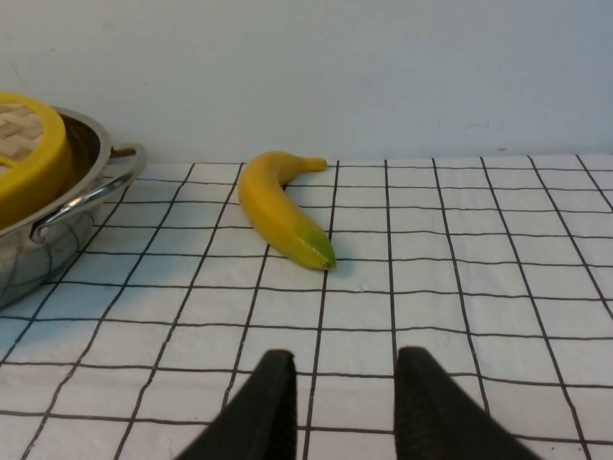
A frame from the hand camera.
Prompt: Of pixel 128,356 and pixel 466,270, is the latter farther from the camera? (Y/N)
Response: Y

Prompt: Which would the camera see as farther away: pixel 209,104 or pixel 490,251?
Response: pixel 209,104

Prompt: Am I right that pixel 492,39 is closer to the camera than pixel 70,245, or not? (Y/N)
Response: N

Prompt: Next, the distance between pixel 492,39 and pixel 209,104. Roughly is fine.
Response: 27cm

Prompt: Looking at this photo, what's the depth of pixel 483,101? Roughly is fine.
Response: 55cm

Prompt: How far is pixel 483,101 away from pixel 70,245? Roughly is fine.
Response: 39cm

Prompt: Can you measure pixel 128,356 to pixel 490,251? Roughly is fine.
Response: 27cm

